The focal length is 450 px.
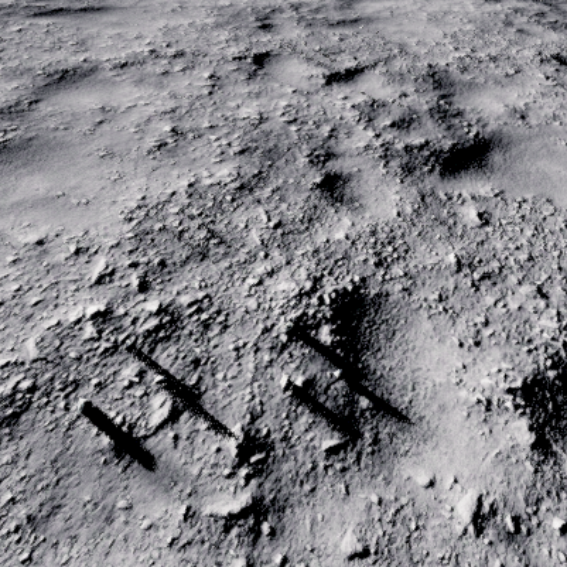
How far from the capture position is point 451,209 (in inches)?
129

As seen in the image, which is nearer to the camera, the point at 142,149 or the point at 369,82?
the point at 142,149

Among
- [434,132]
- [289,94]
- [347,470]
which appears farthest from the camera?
[289,94]

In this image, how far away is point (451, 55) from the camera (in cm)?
581

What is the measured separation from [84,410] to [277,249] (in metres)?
1.43

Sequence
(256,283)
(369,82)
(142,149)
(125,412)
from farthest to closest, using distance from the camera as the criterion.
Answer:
(369,82), (142,149), (256,283), (125,412)

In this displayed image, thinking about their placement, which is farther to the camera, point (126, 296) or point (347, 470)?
point (126, 296)

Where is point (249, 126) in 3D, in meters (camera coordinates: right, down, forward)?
(-0.30, -1.44, 4.01)

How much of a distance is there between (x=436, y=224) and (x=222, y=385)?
1.89 metres

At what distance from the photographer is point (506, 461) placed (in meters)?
1.97

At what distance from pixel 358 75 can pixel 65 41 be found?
3523mm

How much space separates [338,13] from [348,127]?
419 cm

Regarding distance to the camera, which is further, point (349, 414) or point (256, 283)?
point (256, 283)

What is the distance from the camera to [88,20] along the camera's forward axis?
19.2ft

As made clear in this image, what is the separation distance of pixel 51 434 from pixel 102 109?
123 inches

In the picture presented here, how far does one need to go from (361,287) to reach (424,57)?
4.53 meters

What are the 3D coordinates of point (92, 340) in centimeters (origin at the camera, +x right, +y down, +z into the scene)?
(-95, 27, 230)

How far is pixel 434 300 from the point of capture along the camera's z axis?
2.61m

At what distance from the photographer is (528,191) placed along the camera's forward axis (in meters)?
3.50

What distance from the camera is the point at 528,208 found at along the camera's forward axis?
3.33 m

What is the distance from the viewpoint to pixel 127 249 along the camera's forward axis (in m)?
2.77

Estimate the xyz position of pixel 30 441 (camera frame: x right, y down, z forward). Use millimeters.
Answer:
(-1033, 638, 1933)

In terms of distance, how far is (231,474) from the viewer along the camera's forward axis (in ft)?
6.17
